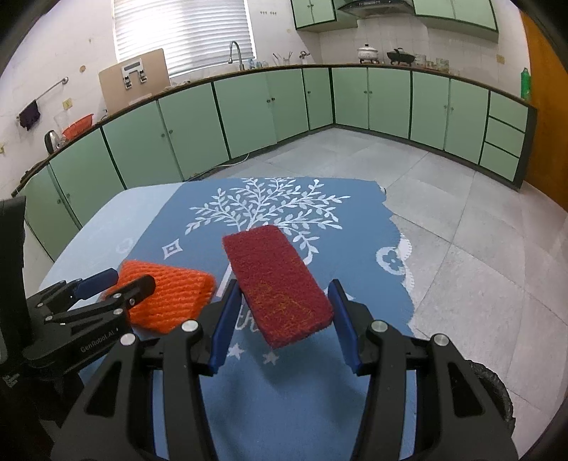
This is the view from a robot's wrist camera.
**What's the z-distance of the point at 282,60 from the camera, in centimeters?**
about 195.9 cm

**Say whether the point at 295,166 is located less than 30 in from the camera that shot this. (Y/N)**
N

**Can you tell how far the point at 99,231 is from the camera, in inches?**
about 12.1 in

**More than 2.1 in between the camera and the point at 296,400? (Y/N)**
Y

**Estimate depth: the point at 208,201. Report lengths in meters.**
about 0.307 m

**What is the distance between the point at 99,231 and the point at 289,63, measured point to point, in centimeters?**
about 266.0 cm

